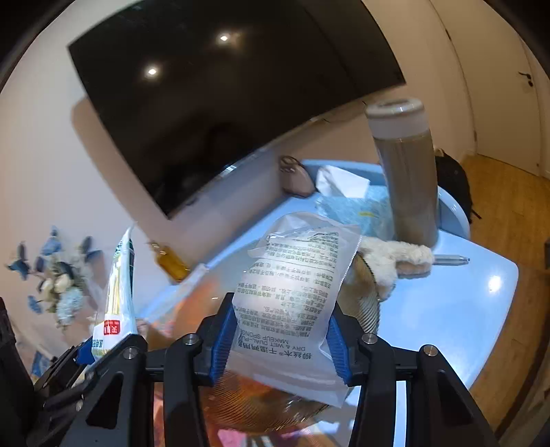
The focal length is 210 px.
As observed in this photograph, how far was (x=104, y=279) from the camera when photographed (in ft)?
1.403

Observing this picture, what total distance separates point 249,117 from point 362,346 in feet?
1.471

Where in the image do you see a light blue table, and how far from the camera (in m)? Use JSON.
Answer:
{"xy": [447, 309], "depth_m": 0.183}

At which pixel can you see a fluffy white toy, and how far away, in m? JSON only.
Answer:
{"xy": [388, 258], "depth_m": 0.237}

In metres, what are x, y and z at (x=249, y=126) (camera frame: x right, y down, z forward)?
(-0.058, -0.246, 0.394)

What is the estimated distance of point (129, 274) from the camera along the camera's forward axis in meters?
0.126

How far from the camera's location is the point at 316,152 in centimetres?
60.8

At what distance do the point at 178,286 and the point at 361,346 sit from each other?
0.520 m

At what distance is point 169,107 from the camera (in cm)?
30.6

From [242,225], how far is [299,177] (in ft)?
0.660

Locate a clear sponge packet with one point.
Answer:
(295, 292)

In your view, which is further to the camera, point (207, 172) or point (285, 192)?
point (285, 192)

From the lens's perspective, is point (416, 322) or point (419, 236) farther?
point (419, 236)

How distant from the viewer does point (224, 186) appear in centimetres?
51.8

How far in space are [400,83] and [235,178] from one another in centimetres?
74.1

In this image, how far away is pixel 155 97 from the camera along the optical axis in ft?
0.932

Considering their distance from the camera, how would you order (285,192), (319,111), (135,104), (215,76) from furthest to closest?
1. (285,192)
2. (319,111)
3. (215,76)
4. (135,104)

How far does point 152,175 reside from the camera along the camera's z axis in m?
0.341

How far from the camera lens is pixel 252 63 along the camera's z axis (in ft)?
1.104

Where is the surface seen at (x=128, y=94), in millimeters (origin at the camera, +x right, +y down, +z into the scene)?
(-287, -288, 254)

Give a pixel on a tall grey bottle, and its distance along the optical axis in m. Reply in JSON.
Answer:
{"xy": [406, 171], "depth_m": 0.188}
